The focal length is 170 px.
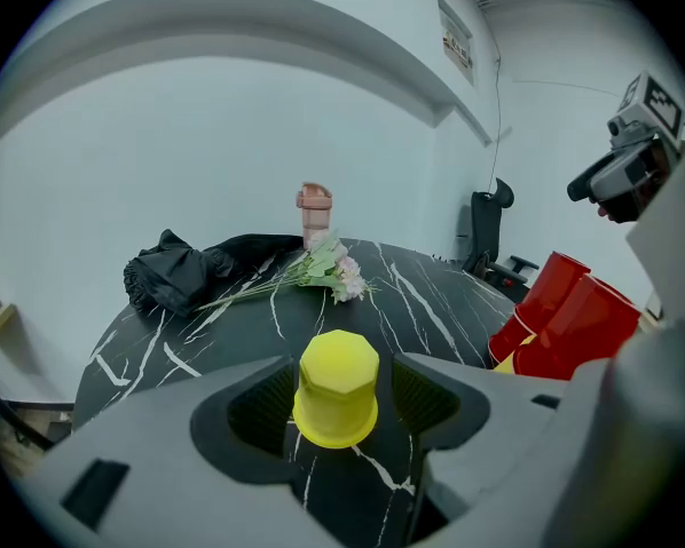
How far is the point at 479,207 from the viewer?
0.91 metres

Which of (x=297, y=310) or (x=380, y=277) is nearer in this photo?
(x=297, y=310)

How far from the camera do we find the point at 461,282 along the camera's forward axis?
1.245 ft

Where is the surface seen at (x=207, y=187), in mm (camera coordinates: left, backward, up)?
(384, -385, 249)

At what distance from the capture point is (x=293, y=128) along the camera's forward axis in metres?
0.44

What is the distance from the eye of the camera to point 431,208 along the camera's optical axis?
909 millimetres

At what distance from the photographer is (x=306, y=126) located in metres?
0.45

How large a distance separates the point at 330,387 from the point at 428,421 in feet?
0.20

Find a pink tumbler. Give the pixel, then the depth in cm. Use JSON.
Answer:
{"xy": [313, 213], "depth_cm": 43.5}

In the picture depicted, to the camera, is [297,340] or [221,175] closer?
[297,340]

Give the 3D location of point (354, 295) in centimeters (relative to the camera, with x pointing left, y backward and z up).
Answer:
(-1.8, -25.0, -3.2)

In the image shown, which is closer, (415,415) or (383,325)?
(415,415)

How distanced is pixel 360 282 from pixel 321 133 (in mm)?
550

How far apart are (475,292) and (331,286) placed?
0.33 metres

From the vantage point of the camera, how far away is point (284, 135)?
0.43 meters

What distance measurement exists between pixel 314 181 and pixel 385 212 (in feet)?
1.28

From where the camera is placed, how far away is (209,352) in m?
0.16

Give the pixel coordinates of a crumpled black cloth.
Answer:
(175,275)

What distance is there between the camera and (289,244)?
18.09 inches
